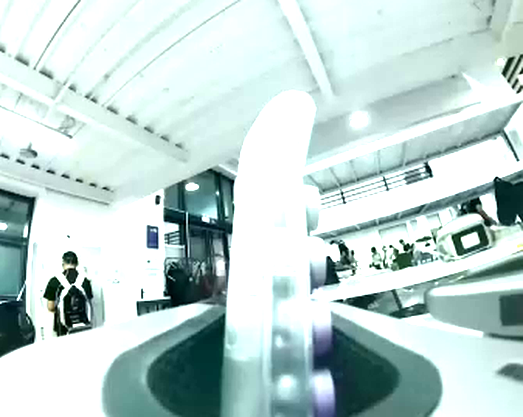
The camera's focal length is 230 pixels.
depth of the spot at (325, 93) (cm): 204
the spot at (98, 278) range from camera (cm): 289
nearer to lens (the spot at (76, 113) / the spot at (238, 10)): spot at (238, 10)
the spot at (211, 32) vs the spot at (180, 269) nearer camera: spot at (211, 32)
